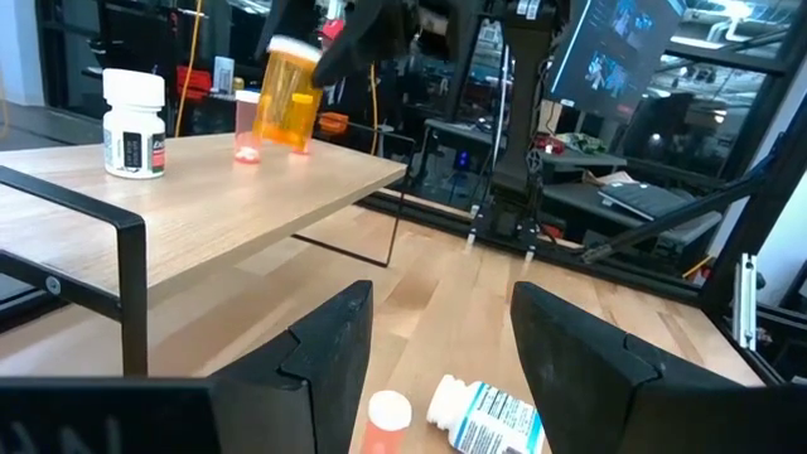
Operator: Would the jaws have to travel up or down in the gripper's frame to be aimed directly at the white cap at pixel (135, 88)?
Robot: Up
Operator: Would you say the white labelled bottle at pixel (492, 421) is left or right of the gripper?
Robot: Right
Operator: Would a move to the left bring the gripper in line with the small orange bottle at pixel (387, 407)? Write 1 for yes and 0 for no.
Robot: 1
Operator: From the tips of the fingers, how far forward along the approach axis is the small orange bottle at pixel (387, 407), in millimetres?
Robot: 102 mm
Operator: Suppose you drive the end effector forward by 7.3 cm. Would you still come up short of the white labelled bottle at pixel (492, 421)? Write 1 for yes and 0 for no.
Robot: 1
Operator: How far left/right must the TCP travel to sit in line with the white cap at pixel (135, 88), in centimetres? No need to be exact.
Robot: Left by 18 cm
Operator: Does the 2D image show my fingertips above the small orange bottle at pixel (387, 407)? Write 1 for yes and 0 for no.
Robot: 1
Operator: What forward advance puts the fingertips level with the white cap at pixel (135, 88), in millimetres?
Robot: 177 mm
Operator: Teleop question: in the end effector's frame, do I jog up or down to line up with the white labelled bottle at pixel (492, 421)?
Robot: Down
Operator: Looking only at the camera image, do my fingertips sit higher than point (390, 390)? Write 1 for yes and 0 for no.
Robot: 1
